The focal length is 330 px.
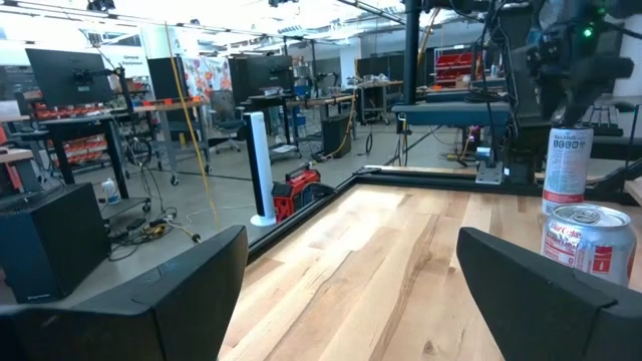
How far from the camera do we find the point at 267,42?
4.923 meters

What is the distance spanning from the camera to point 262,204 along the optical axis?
2566 millimetres

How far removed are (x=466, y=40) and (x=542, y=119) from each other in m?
4.155

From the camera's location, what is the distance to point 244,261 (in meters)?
0.103

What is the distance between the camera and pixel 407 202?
693mm

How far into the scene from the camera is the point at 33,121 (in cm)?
281.5

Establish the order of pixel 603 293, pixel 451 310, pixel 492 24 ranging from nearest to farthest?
pixel 603 293
pixel 451 310
pixel 492 24

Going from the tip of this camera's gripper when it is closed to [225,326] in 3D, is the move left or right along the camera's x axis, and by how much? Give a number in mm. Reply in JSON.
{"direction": "left", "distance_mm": 37}

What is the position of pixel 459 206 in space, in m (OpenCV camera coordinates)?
(0.273, 0.044, 0.649)

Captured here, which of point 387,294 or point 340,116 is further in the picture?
point 340,116

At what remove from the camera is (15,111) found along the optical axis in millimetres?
2795

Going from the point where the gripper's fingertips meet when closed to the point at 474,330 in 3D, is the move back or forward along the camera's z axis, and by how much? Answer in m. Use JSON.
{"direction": "forward", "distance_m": 0.224}

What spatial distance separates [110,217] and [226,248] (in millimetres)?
3157

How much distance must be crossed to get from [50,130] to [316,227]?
287.9 centimetres

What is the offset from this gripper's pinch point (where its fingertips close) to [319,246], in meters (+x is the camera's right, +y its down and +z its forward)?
(-0.017, 0.084, 0.427)

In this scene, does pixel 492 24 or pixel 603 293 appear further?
pixel 492 24

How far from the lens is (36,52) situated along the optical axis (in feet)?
6.175

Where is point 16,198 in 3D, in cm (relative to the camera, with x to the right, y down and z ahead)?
(-176.0, 8.0, 184.0)

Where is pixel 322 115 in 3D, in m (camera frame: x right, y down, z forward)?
(-0.018, -0.939, 4.477)

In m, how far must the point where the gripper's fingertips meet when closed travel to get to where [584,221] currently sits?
0.291

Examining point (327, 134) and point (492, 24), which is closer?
point (492, 24)

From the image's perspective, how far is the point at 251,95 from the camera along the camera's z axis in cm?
380.6

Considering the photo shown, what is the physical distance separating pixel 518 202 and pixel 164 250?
7.203ft

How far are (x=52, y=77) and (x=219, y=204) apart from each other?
1.466m

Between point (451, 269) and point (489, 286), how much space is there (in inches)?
15.10

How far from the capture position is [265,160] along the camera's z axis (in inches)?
98.14

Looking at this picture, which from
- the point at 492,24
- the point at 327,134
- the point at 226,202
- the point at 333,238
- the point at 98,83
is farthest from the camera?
the point at 327,134
